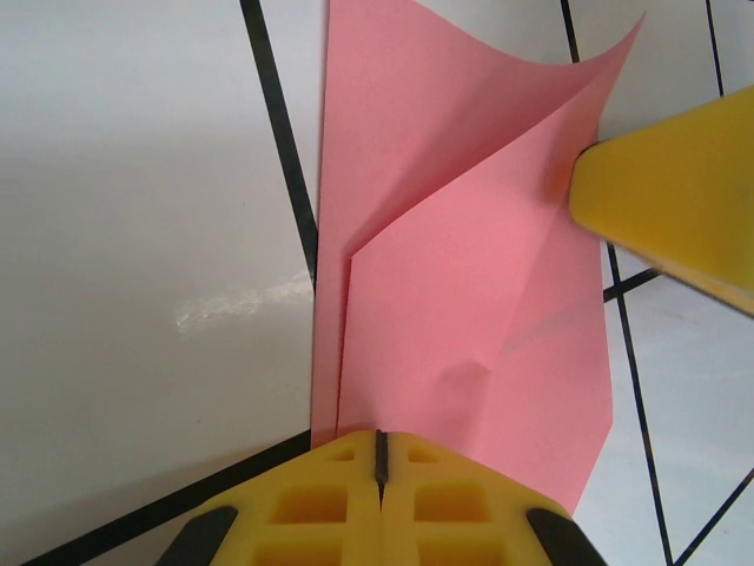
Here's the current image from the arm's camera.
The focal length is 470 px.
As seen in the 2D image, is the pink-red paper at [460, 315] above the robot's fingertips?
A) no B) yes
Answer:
B
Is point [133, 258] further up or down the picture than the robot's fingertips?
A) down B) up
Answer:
B
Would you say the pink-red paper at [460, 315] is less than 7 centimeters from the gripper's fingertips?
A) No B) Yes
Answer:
B
